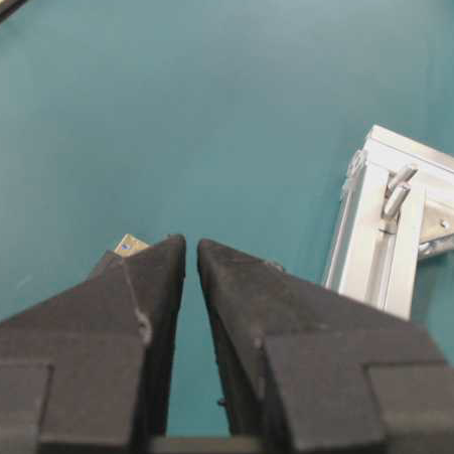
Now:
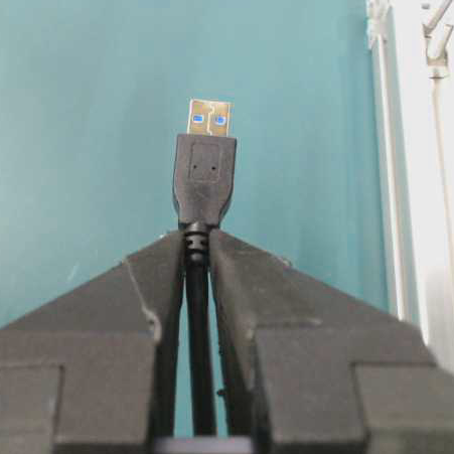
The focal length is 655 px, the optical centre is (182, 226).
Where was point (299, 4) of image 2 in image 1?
[293, 148]
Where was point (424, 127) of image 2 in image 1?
[363, 263]
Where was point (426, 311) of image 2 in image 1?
hidden
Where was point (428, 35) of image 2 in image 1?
[388, 196]
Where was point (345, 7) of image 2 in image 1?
[331, 163]
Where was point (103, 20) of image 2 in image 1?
[128, 104]
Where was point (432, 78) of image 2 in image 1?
[382, 230]
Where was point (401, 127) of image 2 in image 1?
[343, 257]
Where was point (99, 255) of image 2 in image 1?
[49, 274]
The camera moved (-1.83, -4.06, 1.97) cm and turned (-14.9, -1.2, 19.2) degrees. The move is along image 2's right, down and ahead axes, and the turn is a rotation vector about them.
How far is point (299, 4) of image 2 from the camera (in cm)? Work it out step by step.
In image 1: (293, 148)
Lens distortion: small
Without the rotation = (293, 148) rotated by (14.9, 1.2, -19.2) degrees = (252, -70)
Parallax in y = -70 − 4 = -74 px
Pixels from centre = -70 − 226 = -296 px
Depth = (focal length × move down − pixels from centre × move ahead) / parallax = (655 × (-4.06) − (-296) × 1.97) / (-74) = (-2659.3 − (-583.12)) / (-74) = -2076.18 / (-74) = 28.1 cm
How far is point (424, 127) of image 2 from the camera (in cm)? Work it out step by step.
In image 1: (363, 263)
Lens distortion: small
Without the rotation = (363, 263) rotated by (14.9, 1.2, -19.2) degrees = (357, 26)
Parallax in y = 26 − 127 = -101 px
Pixels from centre = 26 − 226 = -200 px
Depth = (focal length × move down − pixels from centre × move ahead) / parallax = (655 × (-4.06) − (-200) × 1.97) / (-101) = (-2659.3 − (-394)) / (-101) = -2265.3 / (-101) = 22.4 cm
